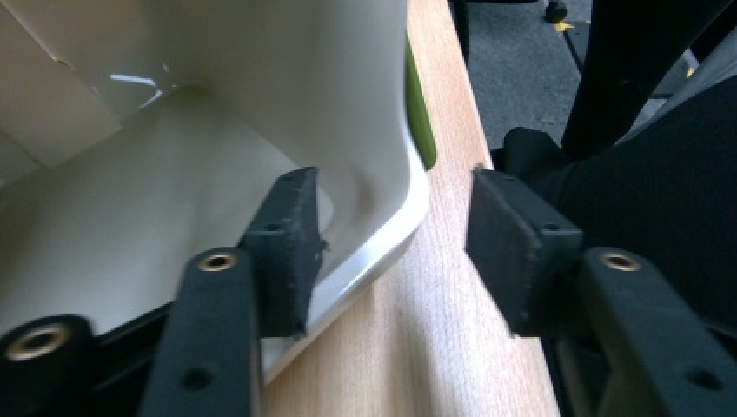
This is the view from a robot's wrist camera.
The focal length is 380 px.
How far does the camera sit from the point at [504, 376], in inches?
5.5 inches from the camera.
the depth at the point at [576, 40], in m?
It's about 1.009 meters away.
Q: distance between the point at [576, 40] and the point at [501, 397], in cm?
That's roughly 113.8 centimeters.
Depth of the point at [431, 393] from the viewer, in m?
Roughly 0.136 meters.
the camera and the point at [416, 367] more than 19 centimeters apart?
no
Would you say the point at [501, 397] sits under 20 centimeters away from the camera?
yes
